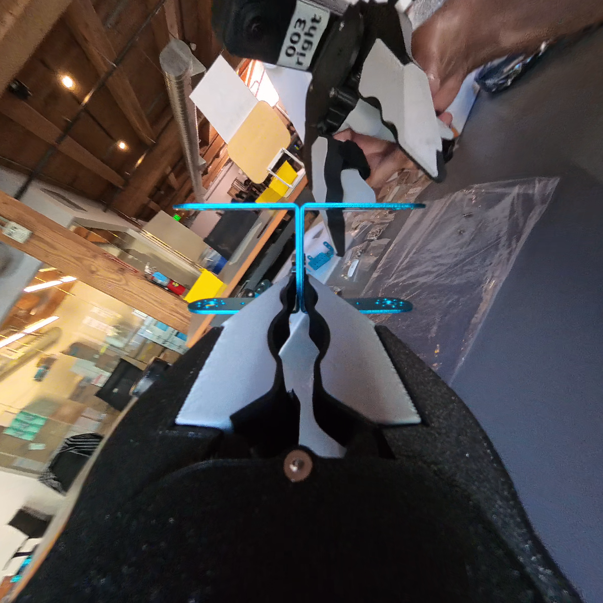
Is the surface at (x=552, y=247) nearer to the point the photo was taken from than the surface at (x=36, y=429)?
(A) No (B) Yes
B
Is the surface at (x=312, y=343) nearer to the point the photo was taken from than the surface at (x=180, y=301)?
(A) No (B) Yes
B
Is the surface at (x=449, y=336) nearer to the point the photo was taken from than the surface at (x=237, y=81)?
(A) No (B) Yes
B
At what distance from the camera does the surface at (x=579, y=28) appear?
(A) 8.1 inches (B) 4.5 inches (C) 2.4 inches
A
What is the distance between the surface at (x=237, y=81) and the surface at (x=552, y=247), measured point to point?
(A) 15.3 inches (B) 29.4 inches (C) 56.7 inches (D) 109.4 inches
C
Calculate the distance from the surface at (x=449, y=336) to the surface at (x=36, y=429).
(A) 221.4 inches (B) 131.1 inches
A
